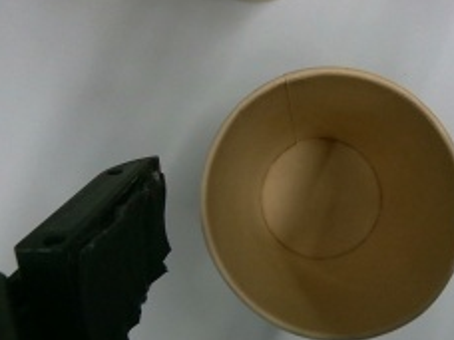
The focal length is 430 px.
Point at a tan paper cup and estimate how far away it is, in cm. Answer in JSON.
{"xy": [335, 191], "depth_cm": 19.7}
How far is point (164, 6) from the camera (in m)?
0.204
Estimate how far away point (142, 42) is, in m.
0.204
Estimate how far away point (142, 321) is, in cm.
19.8
